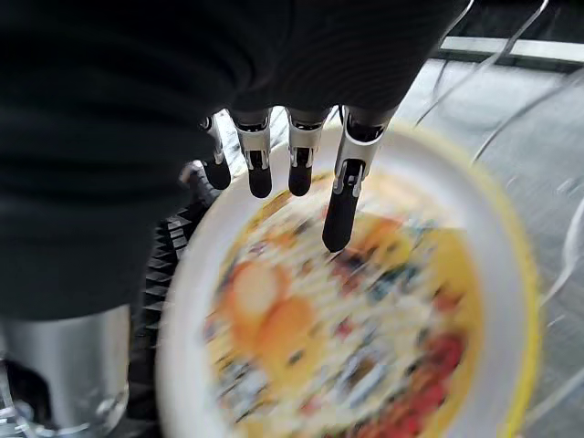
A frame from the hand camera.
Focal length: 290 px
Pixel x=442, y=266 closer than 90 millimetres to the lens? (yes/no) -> No.
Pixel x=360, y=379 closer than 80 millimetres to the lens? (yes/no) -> No.
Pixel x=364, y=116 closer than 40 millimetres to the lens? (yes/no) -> No.
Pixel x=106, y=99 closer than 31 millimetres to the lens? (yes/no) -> No.
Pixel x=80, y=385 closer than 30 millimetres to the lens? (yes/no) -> No.
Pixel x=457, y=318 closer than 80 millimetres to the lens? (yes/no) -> No.
